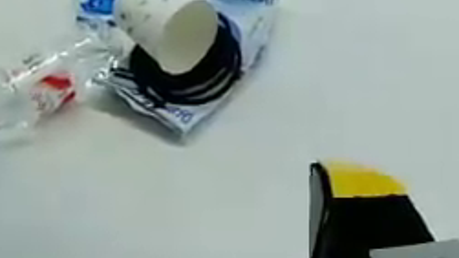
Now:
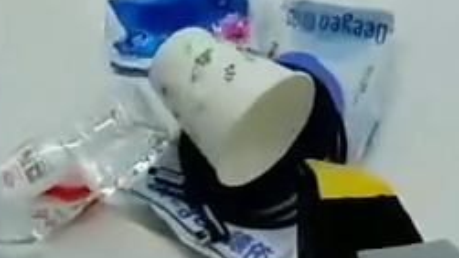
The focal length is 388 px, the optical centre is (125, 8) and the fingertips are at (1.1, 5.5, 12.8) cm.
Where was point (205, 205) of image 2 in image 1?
[149, 87]
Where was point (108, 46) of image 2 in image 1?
[75, 6]
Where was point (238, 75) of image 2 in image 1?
out of view
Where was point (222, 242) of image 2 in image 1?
[161, 108]
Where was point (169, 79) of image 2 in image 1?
[125, 7]
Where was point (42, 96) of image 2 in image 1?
[22, 39]
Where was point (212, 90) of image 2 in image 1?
[154, 7]
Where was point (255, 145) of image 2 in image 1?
[183, 48]
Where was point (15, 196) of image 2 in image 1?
[17, 86]
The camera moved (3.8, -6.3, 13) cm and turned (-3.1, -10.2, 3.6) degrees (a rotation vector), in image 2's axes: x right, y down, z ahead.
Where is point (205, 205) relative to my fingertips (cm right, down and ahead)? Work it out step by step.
Match in image 1: (149, 87)
Lens distortion: too large to triangulate
Depth by eye ≈ 19.6 cm
Right of the camera ≈ 4.5 cm
Down from the camera ≈ 11.2 cm
Offset = (right, down, depth) − fingertips = (4.5, 11.2, 19.6) − (1.1, 5.5, 12.8) = (3.4, 5.7, 6.8) cm
Would closing now pinch that exact spot? no
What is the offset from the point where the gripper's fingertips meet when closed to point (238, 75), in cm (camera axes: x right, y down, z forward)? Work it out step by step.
Match in image 1: out of view, so can't triangulate
Depth by eye ≈ 18.6 cm
Right of the camera ≈ 5.6 cm
Down from the camera ≈ 3.4 cm
Offset = (right, down, depth) − fingertips = (5.6, 3.4, 18.6) − (1.1, 5.5, 12.8) = (4.5, -2.1, 5.8) cm
Would closing now pinch that exact spot? no
